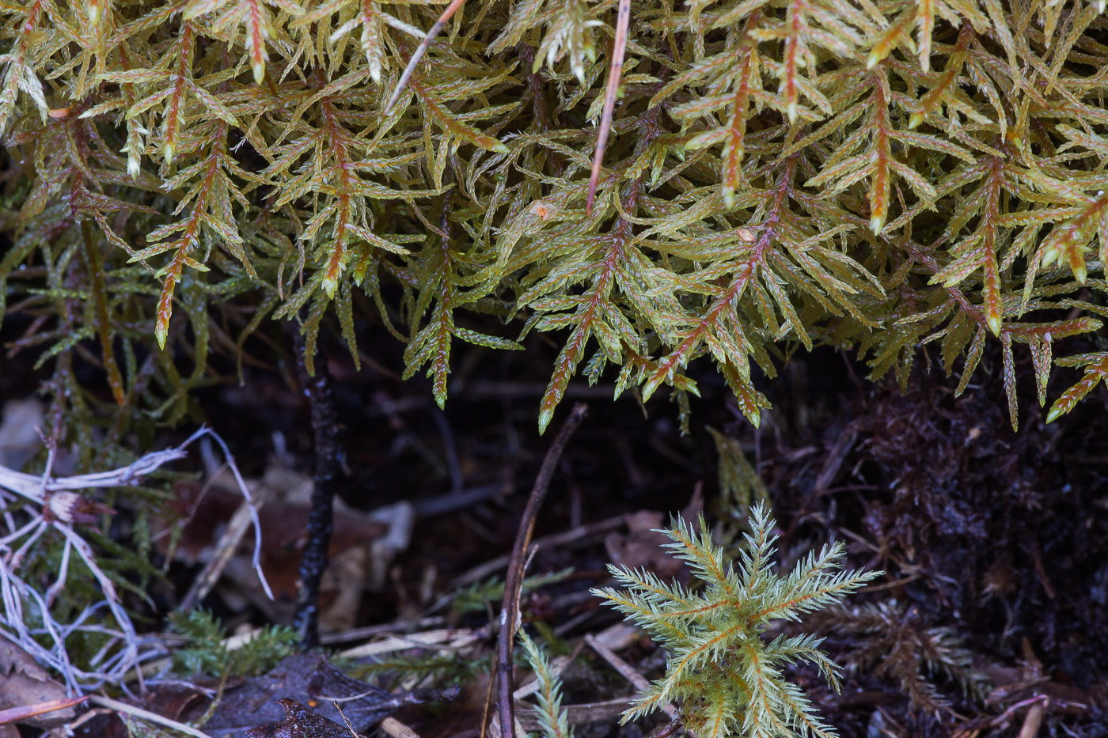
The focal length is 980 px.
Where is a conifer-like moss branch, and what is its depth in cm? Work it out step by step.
Position in the image: (733, 632)
Endpoints: (737, 734), (753, 510)
Size in the image = √((753 - 737)² + (734 - 510)²) = 225 px
True size ≈ 1.6 cm
Depth = focal length · true size / size in the image = 980 · 1.6 / 225 = 7.0 cm
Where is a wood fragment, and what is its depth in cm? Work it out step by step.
Position in the image: (624, 668)
Endpoints: (586, 635), (675, 713)
Size in the image = √((675 - 586)² + (713 - 635)²) = 118 px
True size ≈ 1.0 cm
Depth = focal length · true size / size in the image = 980 · 1.0 / 118 = 8.3 cm
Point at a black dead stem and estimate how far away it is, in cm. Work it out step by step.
Position in the image: (319, 492)
Endpoints: (301, 334), (313, 647)
Size in the image = √((313 - 301)² + (647 - 334)²) = 313 px
True size ≈ 2.9 cm
Depth = focal length · true size / size in the image = 980 · 2.9 / 313 = 9.1 cm
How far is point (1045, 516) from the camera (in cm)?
8.6
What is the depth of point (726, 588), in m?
0.070
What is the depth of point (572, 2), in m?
0.065
